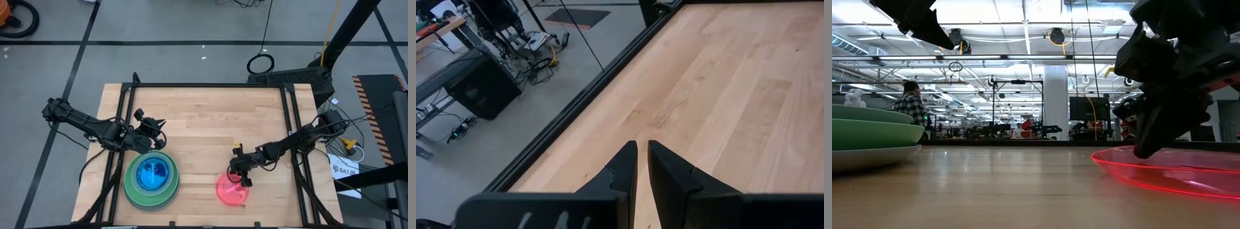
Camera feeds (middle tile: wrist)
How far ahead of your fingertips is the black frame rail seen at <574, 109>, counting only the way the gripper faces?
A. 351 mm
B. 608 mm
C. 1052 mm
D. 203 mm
A. 351 mm
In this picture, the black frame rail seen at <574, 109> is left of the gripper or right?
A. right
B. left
B. left
